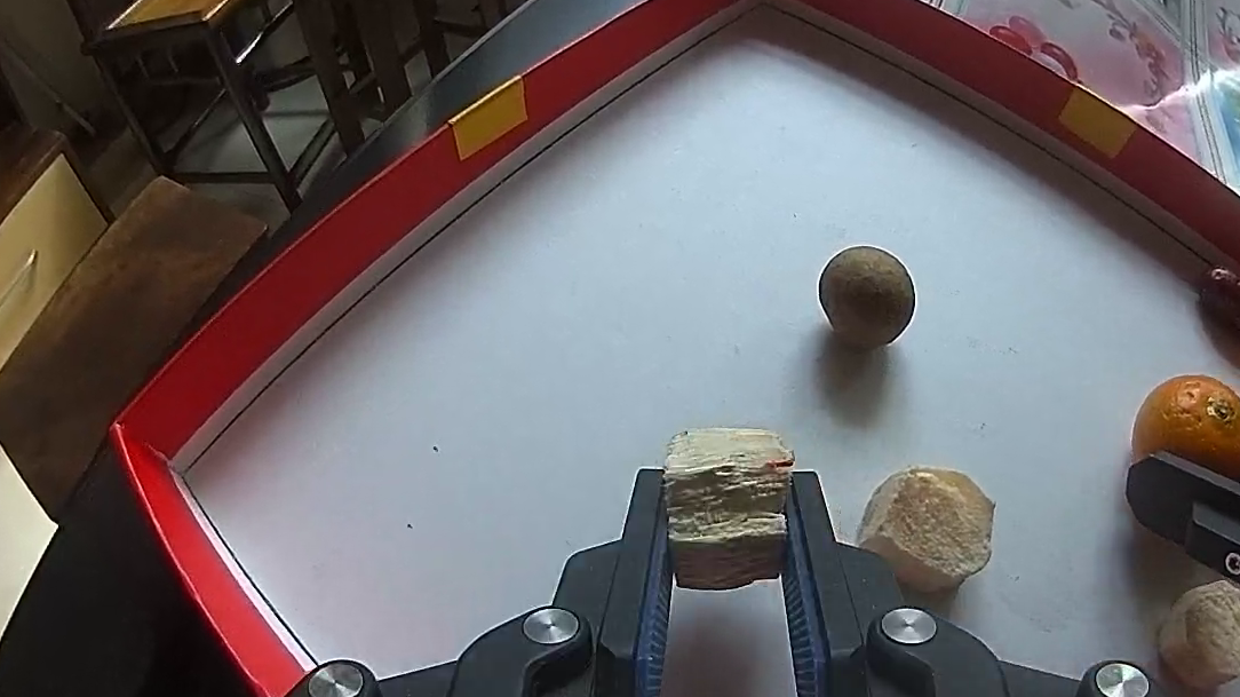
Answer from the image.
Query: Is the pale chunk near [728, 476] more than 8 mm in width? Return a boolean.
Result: True
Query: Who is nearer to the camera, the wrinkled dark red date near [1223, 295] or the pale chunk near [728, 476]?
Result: pale chunk
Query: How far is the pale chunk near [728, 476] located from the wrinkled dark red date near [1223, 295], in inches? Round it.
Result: 7
